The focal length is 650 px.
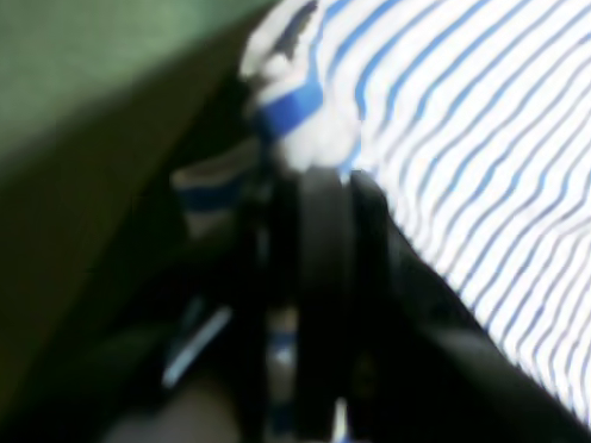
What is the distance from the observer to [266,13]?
267 mm

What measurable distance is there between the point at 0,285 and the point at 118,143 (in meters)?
0.06

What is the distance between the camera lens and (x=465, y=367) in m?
0.07

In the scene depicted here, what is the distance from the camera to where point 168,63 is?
0.24 m

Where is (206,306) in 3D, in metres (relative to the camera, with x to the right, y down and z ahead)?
(-0.012, 0.012, 0.086)

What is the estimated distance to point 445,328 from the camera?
0.08 m

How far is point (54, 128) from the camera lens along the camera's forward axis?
0.677ft

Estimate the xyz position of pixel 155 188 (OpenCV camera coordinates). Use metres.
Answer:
(-0.049, -0.011, 0.229)

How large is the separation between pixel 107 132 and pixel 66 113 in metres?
0.01

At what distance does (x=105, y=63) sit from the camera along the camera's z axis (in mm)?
220

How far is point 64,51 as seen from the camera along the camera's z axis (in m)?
0.21

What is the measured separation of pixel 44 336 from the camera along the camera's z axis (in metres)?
0.20

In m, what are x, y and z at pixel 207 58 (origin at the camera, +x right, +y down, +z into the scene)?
(-0.033, -0.061, 0.247)

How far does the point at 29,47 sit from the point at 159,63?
0.149ft

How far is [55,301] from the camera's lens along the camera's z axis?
20.3 cm
